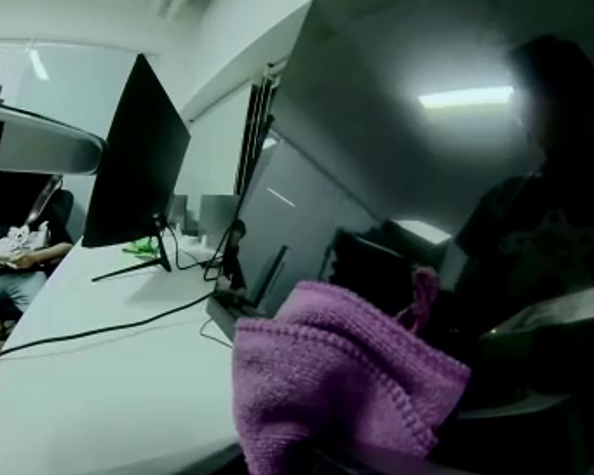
The distance from the camera to point (96,352) is 28.2 cm.
From where the picture was taken, point (274,232) is about 18.9 cm away.
The scene depth at the cloth @ (324,401) is 7.8 cm.
The camera is separated from point (162,432) by 18.7 cm.
Of point (406,425) and point (209,200), the one with the larger depth is point (209,200).
Relative to the camera, point (328,463) sits at a depth of 6.1 cm.
Point (201,399) has a depth from the camera of 24.7 cm.
The Euclidean distance from point (96,352) to the cloth @ (324,401) measures 36.3 cm.
